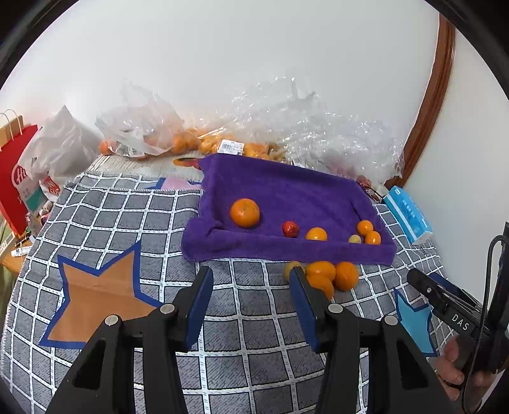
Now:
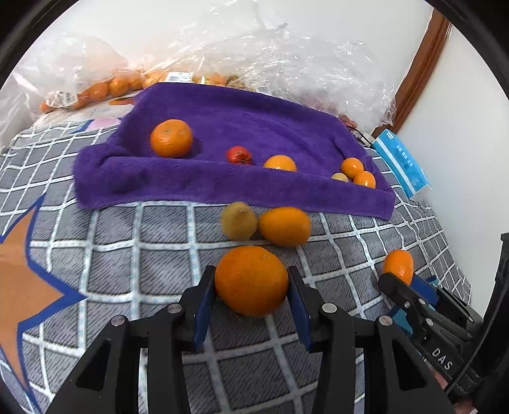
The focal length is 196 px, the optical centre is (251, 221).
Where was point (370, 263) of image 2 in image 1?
[374, 296]
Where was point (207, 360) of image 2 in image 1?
[281, 349]
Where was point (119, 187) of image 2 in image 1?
[219, 249]
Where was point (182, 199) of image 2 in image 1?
[257, 257]
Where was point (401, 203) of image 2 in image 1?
[403, 249]
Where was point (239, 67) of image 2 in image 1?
[278, 137]
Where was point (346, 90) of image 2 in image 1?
[363, 158]
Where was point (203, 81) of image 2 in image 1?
[252, 153]
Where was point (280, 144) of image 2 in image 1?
[314, 211]
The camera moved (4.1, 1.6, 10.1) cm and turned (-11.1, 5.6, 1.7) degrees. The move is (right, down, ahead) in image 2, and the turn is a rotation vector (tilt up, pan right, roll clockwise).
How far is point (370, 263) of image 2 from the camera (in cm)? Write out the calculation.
Same point in image 1: (374, 296)
Lens distortion: too large to triangulate
Depth by eye ≈ 17.4 cm
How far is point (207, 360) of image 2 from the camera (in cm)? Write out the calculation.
Same point in image 1: (281, 349)
Lens distortion: too large to triangulate
Depth by eye ≈ 9.0 cm
